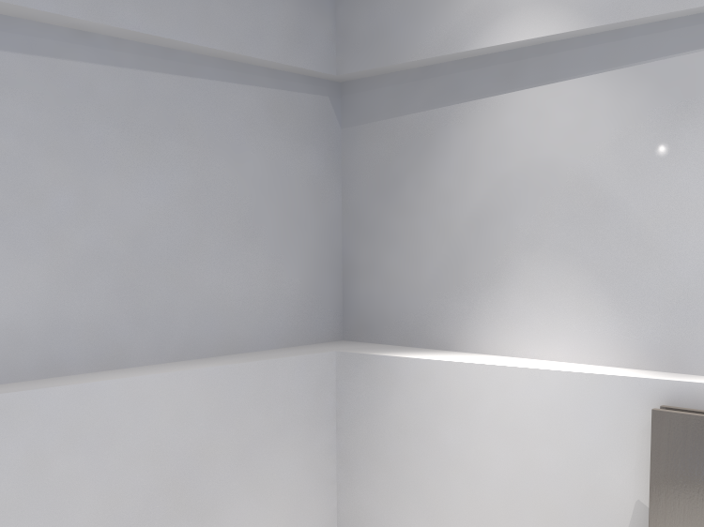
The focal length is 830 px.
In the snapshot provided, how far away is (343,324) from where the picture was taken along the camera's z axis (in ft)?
11.7

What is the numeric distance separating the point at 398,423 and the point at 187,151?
124 cm

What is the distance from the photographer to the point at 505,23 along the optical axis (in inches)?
114

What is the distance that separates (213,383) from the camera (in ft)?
9.24

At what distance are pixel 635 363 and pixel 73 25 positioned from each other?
81.9 inches

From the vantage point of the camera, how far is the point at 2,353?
8.15 ft

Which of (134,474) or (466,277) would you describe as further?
(466,277)

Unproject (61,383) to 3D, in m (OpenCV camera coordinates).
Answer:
(-0.87, 0.36, 2.48)

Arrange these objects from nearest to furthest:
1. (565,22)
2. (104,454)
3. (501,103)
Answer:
1. (104,454)
2. (565,22)
3. (501,103)

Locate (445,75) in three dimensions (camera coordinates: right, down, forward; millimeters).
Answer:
(355, -714, 3171)

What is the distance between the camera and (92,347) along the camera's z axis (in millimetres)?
2700

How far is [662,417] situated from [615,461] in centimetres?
25

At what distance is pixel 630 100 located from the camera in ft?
8.78

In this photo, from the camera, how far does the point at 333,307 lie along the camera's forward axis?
139 inches

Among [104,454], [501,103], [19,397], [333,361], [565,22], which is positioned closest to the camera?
[19,397]

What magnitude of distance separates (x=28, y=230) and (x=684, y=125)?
2033 mm

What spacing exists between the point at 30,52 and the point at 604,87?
1.82 m

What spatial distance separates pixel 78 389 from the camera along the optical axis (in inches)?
97.6

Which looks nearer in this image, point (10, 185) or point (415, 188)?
point (10, 185)

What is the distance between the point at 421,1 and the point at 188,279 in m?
1.34

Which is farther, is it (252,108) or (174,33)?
(252,108)

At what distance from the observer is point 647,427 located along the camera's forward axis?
2.51 meters

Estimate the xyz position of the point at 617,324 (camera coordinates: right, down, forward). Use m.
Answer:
(0.87, 0.20, 2.72)
